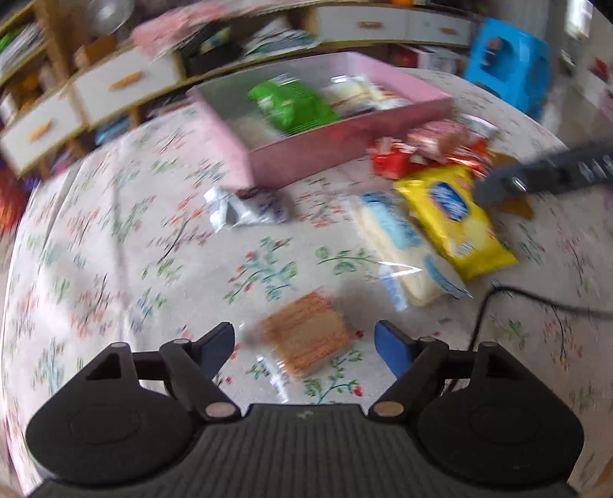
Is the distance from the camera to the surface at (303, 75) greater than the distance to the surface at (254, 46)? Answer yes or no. no
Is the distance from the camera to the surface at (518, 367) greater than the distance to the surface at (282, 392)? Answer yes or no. no
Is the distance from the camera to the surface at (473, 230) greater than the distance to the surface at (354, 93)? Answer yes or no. no
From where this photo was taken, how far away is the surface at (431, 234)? 168 mm
